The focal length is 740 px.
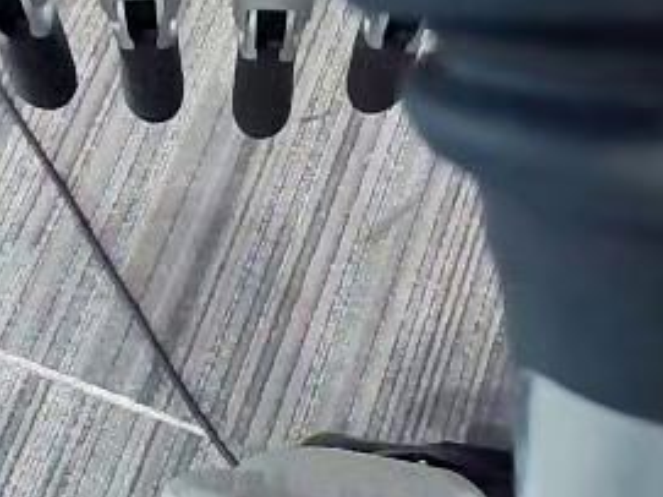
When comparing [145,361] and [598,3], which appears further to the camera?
[145,361]

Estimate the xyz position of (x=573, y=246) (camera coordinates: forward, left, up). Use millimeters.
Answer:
(63, -19, 0)

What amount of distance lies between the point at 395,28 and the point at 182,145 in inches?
16.35

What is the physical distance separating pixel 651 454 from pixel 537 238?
2.7 centimetres

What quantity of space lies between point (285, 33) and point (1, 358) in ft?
1.311

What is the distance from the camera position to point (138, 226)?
54.4 centimetres

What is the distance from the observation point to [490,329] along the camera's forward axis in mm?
552

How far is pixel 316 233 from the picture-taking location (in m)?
0.556

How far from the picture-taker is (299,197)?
0.561 metres

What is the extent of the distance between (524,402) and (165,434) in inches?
18.54

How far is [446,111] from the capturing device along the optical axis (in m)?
0.062

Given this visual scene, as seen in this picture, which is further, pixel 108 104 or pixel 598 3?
pixel 108 104

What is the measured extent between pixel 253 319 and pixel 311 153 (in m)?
0.136

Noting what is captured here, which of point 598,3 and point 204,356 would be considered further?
point 204,356

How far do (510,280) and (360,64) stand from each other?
0.455ft

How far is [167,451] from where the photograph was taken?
512mm

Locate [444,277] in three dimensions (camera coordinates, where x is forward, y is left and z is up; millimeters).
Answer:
(558, -81, -22)

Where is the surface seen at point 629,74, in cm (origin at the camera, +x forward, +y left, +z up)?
(5.2, -2.0, 1.2)

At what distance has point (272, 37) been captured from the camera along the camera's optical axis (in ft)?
0.672

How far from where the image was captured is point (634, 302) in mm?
65

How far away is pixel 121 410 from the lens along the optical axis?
1.688ft
